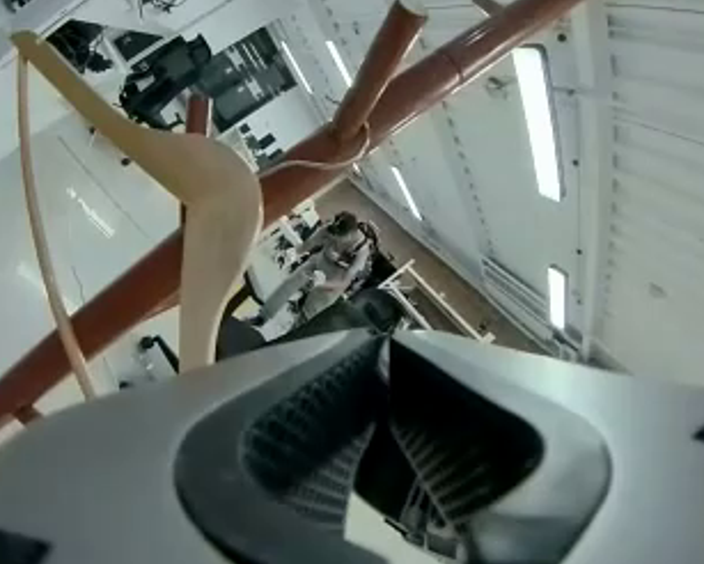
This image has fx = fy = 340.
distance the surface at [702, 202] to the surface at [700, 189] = 0.10 m
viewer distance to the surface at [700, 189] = 1.44 m
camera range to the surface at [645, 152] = 1.62 m
